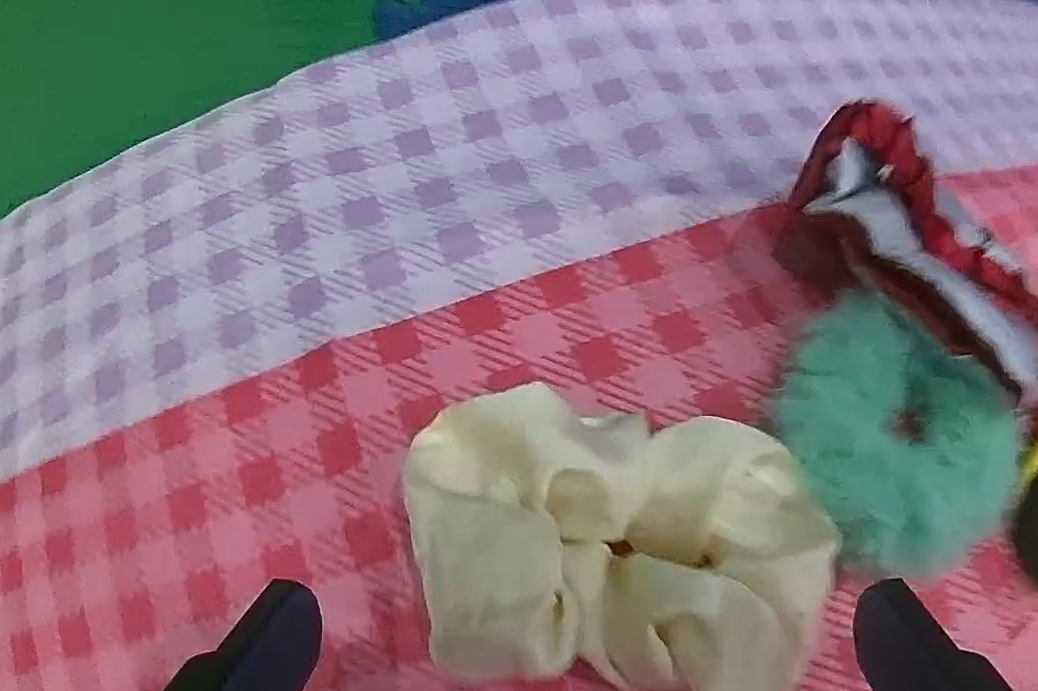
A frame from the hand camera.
A grasp on the white cloth located at (675, 559) requires a jaw opening of about 2.3 inches.
Measured from the camera, the fluffy teal scrunchie is 5.8 inches away.
